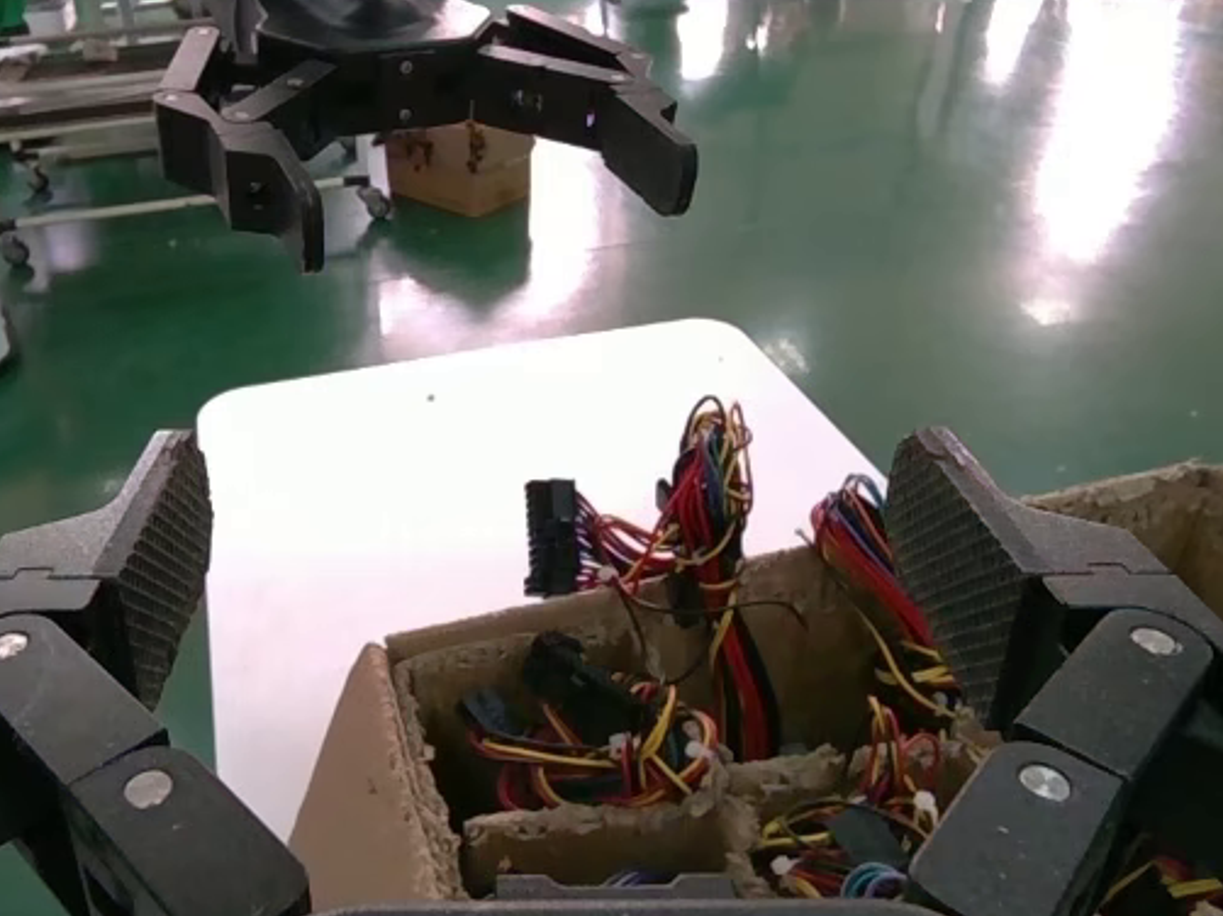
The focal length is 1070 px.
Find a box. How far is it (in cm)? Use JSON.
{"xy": [461, 162], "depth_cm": 306.0}
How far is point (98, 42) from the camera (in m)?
3.29
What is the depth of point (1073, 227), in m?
2.86
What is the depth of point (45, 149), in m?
3.49
